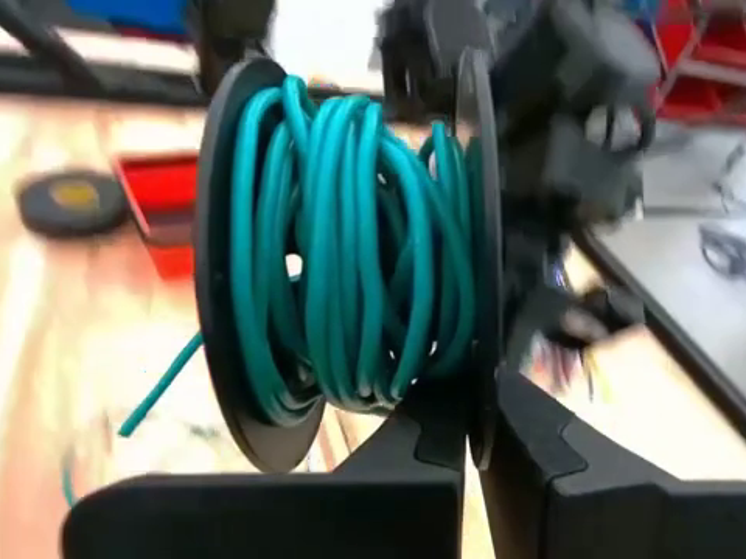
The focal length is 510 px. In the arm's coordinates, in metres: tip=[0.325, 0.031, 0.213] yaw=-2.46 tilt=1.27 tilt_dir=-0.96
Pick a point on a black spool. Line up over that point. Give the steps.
Black spool: pixel (344, 250)
Going straight down, the gripper lands: below the picture
Offset right in the picture: about -0.030 m
Offset up in the picture: about -0.001 m
Picture right, in the arm's axes = (cos(yaw), sin(yaw)) = (cos(-2.46), sin(-2.46)) = (-0.777, -0.630)
Picture up, in the arm's axes = (-sin(yaw), cos(yaw)) = (0.630, -0.777)
Move = offset right * picture right + offset up * picture up = -0.030 * (-0.777, -0.630) + (-0.001) * (0.630, -0.777) = (0.023, 0.020) m
Goal = tip + move = (0.325, 0.031) + (0.023, 0.020) = (0.348, 0.051) m
Length of the move = sqrt(0.023^2 + 0.020^2) = 0.030 m
Lined up before the move (within 0.02 m)? 0.030 >= 0.02, so no
